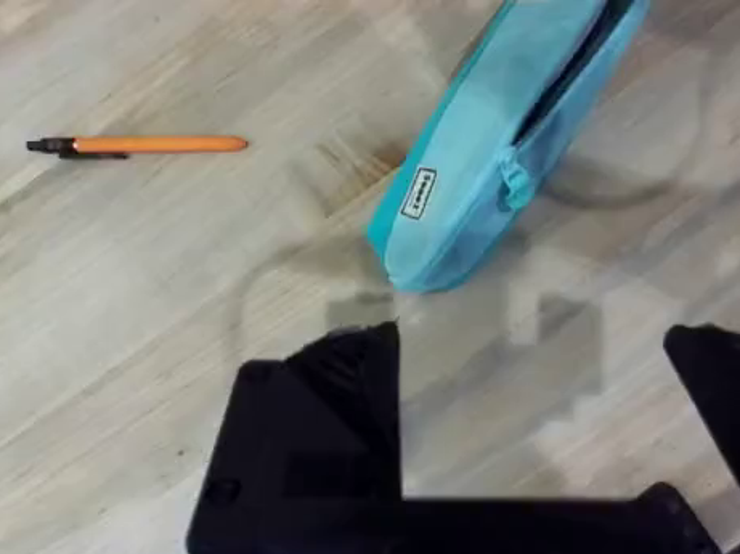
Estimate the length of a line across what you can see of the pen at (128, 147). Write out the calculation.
Real span ≈ 14.4 cm
Edges: (28, 147), (243, 147)
Apparent span = 243 − 28 = 215 px
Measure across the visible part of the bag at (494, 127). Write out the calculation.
Real span ≈ 7.8 cm
Edges: (445, 97), (554, 164)
Apparent span = √((554 − 445)² + (164 − 97)²) = 128 px
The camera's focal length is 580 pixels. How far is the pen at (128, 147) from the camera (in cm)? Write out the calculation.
Depth = focal length × real span ÷ apparent span = 580 × 14.4 ÷ 215 = 38.8 cm
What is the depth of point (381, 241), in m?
0.38
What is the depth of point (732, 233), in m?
0.41
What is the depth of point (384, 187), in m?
0.41
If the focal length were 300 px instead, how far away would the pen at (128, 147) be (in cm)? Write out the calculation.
Depth = focal length × real span ÷ apparent span = 300 × 14.4 ÷ 215 = 20.1 cm
